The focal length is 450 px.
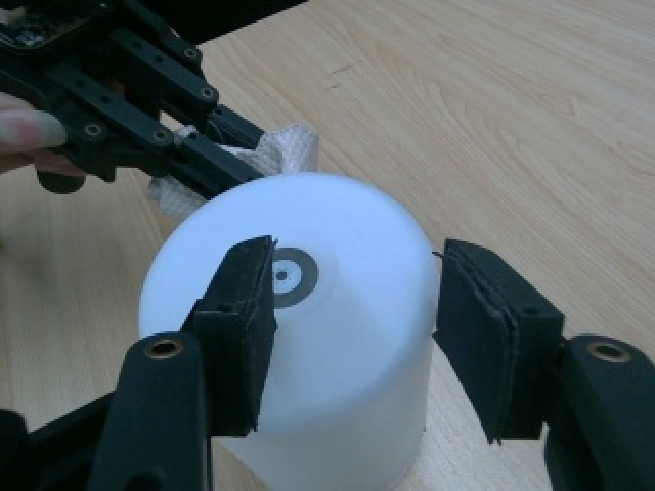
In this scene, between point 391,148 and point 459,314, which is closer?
point 459,314

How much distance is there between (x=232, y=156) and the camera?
165mm

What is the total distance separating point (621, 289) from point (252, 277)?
0.23 meters

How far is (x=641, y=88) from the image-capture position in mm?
327

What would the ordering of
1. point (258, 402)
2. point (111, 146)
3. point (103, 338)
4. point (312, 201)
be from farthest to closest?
1. point (103, 338)
2. point (111, 146)
3. point (312, 201)
4. point (258, 402)

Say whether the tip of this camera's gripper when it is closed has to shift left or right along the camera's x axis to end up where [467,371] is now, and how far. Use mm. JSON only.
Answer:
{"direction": "right", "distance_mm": 20}

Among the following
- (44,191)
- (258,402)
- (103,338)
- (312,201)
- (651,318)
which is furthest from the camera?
(44,191)

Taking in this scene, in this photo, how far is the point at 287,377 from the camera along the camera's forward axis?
8.9 centimetres

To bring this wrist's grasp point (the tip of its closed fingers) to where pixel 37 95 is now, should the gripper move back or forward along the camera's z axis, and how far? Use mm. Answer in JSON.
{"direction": "forward", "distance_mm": 35}

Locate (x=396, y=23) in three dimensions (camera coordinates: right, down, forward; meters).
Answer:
(0.067, -0.218, 0.435)

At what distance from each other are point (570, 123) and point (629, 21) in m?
0.15

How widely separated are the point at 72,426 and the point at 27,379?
23.8 centimetres

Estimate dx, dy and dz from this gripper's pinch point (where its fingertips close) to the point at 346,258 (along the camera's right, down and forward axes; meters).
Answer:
(-0.002, -0.003, -0.010)

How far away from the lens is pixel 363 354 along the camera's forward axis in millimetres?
91

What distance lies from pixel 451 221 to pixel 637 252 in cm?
10.0

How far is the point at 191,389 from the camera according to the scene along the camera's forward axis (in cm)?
5.8

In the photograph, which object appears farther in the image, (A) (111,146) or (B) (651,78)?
(B) (651,78)

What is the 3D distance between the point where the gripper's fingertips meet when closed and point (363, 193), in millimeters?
23

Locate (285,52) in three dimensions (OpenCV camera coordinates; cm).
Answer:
(-4.1, -19.0, 43.4)

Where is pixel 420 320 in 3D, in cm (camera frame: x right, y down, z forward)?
(2.0, 1.6, 9.6)

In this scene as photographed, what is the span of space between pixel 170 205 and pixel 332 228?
0.09 m

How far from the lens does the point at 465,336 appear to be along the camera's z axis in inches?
3.35

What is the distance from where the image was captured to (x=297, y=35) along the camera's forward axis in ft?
1.47

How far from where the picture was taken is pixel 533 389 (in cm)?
7.2

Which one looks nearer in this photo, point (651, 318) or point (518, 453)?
point (518, 453)

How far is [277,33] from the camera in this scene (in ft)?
1.51

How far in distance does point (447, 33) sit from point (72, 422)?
1.441 feet
